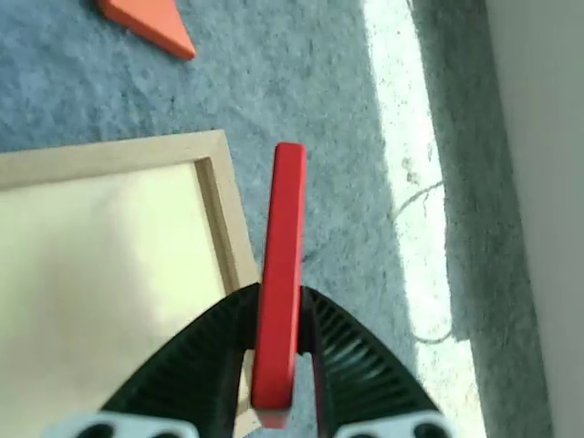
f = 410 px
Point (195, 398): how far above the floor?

Around 81 mm

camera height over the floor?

Around 159 mm

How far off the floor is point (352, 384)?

Around 97 mm

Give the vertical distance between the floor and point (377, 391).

Around 101 mm

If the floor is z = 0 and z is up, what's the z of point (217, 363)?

Around 76 mm

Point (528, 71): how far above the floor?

Around 25 mm

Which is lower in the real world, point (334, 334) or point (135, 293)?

Point (135, 293)

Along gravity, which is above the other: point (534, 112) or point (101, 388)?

Point (534, 112)

